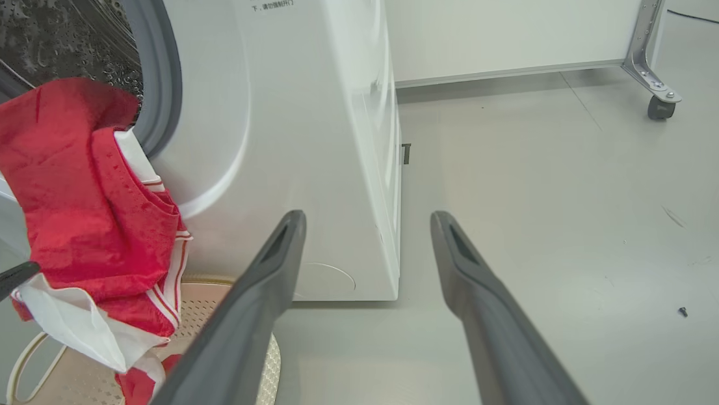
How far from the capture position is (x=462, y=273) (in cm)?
8.2

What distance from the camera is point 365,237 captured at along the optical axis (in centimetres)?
34.2

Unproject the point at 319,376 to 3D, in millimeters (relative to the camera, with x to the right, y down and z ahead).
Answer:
(-52, 222, 416)

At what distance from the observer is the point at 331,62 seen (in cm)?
20.6

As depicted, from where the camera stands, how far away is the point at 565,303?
0.431 meters

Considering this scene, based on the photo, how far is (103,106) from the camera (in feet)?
0.998

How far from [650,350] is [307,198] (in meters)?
0.432

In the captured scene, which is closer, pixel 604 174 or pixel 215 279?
pixel 215 279

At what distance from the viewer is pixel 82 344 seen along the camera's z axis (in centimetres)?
22.7

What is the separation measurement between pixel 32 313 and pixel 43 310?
0.011m

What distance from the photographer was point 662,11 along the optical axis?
0.625 m

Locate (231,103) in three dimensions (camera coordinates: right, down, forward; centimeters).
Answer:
(-10.3, -7.9, 25.3)

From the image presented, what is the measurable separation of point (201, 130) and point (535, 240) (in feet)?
1.596

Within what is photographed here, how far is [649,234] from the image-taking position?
477 millimetres

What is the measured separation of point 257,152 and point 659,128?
78.6cm

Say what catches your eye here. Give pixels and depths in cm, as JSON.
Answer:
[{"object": "steel drum", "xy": [36, 15], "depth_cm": 42.5}, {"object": "garment", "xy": [69, 198], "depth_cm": 30.3}]

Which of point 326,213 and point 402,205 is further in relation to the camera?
point 402,205

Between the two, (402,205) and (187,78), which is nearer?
(187,78)
